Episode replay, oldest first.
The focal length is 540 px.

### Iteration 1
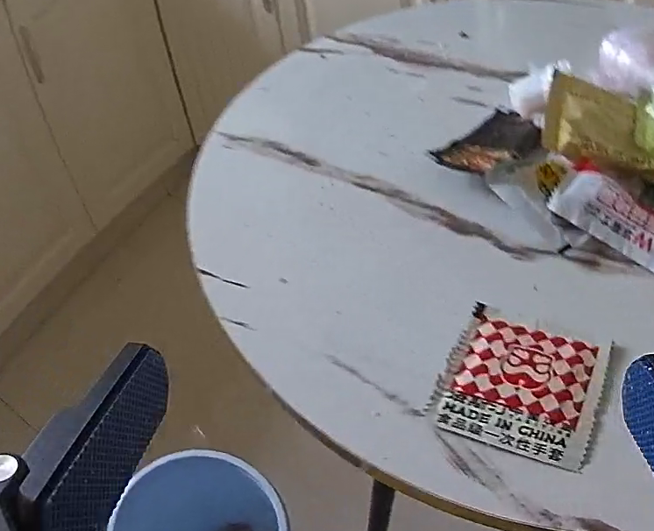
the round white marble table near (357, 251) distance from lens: 31.8 cm
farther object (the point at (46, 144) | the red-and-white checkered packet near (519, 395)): The point at (46, 144)
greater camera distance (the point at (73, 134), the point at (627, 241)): The point at (73, 134)

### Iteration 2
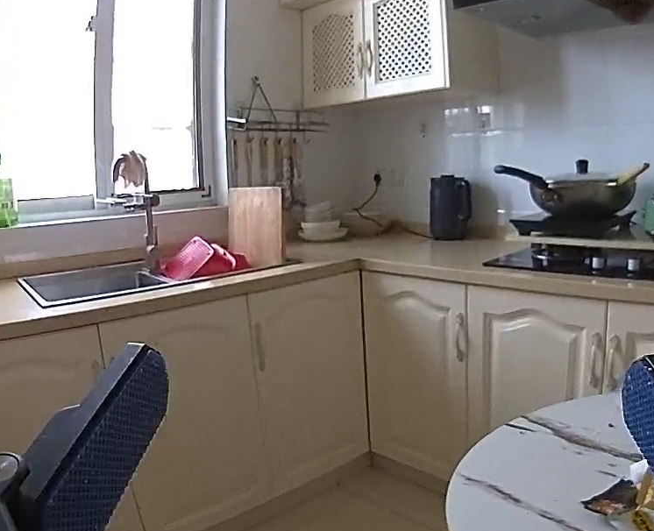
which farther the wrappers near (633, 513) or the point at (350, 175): The point at (350, 175)

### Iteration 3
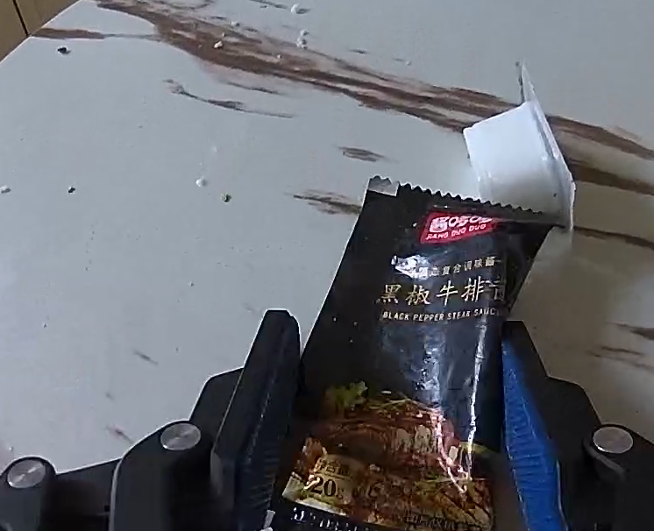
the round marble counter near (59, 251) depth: 13.2 cm
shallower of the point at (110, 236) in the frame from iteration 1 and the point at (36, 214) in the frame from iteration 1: The point at (36, 214) in the frame from iteration 1
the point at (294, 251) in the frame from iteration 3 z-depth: 12.8 cm

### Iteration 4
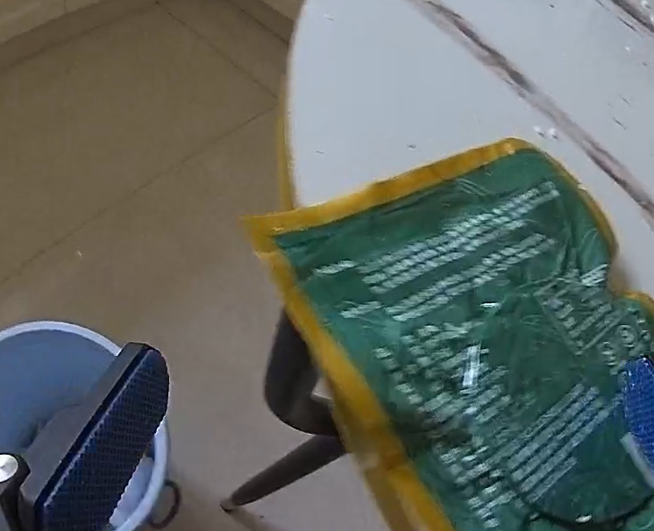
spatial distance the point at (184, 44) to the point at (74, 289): 69.6 cm
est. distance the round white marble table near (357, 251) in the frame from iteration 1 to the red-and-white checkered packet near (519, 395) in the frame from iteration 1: 12.7 cm
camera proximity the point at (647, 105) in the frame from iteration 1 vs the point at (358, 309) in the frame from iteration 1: The point at (358, 309) in the frame from iteration 1
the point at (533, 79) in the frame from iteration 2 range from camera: 187.8 cm
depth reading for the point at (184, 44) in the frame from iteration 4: 126.6 cm
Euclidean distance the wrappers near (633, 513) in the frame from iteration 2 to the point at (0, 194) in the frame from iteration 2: 180.1 cm
